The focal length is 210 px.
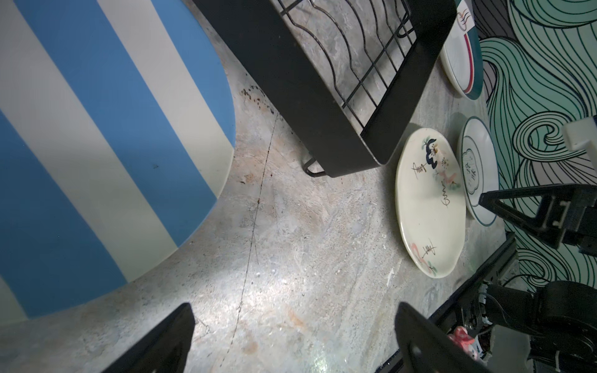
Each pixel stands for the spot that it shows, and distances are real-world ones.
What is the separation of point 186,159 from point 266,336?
0.461ft

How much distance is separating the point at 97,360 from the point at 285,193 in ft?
0.493

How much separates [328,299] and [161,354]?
163mm

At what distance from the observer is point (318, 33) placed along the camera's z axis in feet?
0.727

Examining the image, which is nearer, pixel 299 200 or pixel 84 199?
pixel 84 199

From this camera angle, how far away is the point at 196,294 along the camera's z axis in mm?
144

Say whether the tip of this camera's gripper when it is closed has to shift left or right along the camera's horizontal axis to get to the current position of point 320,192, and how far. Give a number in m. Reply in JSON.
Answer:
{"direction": "right", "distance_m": 0.026}

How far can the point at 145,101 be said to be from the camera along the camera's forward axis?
0.132m

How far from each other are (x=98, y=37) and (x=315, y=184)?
0.583ft

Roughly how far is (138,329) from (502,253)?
0.704m

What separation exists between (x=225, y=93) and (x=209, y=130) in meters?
0.029

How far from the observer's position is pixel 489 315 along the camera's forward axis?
361 mm

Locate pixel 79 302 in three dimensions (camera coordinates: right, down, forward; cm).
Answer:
(-10.9, 5.2, 10.5)

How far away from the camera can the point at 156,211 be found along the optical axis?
5.12 inches

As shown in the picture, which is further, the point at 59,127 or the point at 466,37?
the point at 466,37

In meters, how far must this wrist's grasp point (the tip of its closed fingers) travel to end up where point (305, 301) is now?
0.107

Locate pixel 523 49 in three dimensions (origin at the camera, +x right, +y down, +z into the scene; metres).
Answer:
(0.565, -0.328, 0.519)

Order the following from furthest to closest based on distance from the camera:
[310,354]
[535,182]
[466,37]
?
[535,182] > [466,37] > [310,354]

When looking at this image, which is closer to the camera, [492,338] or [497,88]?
[492,338]

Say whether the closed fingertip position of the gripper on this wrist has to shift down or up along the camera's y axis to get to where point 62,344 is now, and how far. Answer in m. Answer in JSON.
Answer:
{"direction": "down", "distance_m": 0.023}

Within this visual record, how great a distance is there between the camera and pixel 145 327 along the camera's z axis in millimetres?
127

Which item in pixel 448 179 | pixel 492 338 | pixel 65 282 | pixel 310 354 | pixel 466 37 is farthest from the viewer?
pixel 466 37

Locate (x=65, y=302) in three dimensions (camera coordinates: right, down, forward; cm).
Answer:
(-11.3, 5.1, 10.3)

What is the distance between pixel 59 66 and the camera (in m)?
0.113

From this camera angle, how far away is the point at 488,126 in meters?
0.521

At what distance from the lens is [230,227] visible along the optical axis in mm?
159

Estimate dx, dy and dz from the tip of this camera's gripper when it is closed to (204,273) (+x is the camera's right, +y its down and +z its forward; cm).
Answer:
(-6.3, 0.3, 5.3)
